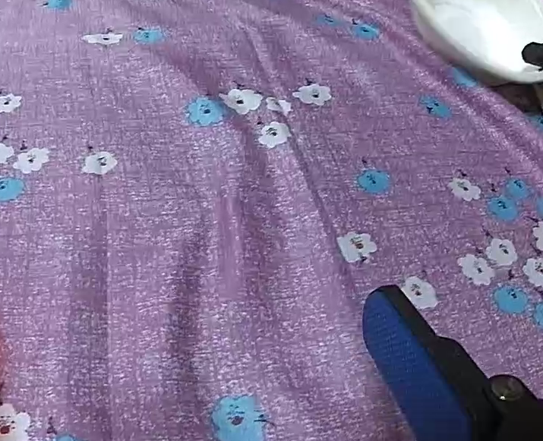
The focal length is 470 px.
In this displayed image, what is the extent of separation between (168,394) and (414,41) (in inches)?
12.00

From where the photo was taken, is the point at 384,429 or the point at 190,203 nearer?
the point at 384,429

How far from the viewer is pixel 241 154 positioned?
25.3 cm

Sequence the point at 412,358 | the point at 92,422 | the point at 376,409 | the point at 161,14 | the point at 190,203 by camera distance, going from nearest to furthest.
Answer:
the point at 412,358 → the point at 92,422 → the point at 376,409 → the point at 190,203 → the point at 161,14

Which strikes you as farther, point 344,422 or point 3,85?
point 3,85

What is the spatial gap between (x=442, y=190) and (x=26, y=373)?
0.236m

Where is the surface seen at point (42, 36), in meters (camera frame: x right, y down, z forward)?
(-0.171, -0.138, 0.302)

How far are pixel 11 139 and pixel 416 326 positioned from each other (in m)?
0.240

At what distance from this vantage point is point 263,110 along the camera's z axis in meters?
0.279

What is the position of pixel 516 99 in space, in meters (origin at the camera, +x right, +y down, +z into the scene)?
(0.202, -0.087, 0.332)

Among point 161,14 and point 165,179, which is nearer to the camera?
point 165,179

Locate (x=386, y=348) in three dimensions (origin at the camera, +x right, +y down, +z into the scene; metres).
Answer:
(0.030, 0.032, 0.114)

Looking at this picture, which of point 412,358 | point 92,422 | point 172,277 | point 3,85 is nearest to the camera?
point 412,358

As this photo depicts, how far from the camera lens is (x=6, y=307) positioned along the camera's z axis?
18.3cm

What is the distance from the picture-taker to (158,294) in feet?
0.656

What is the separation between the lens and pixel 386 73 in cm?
32.1

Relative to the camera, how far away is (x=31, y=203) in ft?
0.711

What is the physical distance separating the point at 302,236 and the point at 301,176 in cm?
3.7

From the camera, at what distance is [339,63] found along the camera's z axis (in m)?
0.320

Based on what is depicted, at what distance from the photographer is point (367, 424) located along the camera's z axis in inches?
7.02

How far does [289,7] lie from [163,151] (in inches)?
7.43

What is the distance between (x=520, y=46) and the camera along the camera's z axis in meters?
0.344

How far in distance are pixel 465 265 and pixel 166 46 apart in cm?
24.0
